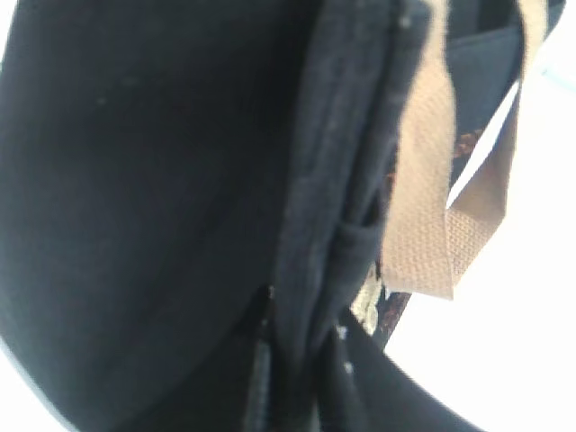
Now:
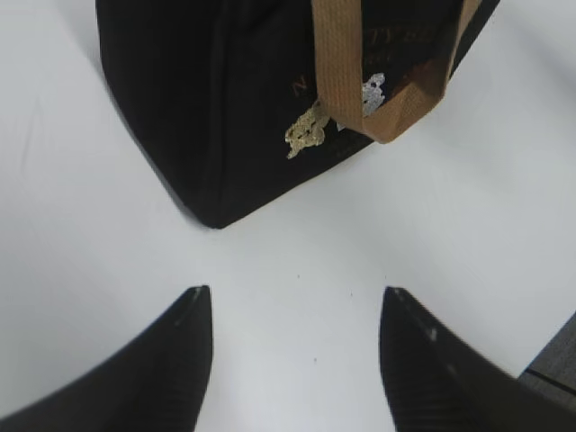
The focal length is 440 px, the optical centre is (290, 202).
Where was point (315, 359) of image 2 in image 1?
out of view
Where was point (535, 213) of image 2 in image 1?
out of view
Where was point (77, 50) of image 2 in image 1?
out of view
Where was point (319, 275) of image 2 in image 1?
out of view
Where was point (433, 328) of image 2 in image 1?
on the gripper
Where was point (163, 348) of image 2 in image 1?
on the gripper
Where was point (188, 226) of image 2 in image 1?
out of view
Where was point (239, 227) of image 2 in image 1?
out of view
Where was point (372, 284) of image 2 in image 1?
out of view
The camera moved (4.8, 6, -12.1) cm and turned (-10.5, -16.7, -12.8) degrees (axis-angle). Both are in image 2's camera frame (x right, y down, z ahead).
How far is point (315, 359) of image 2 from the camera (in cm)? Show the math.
Match in image 1: out of view, so can't triangulate
Depth ≈ 25.7 cm
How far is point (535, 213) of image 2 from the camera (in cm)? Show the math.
Match in image 1: out of view, so can't triangulate
Depth ≈ 33.0 cm
